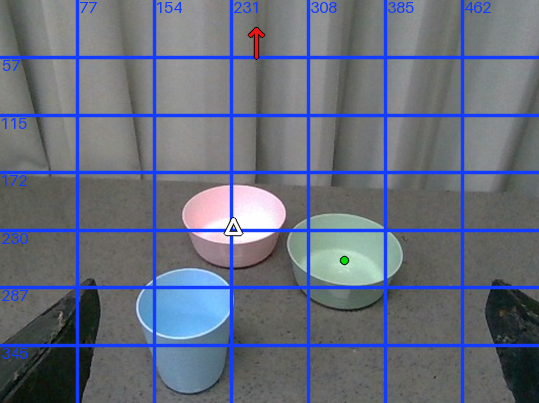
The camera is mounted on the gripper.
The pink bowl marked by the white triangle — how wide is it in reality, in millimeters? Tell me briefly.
About 114mm across.
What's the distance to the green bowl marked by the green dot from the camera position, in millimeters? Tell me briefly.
Around 541mm.
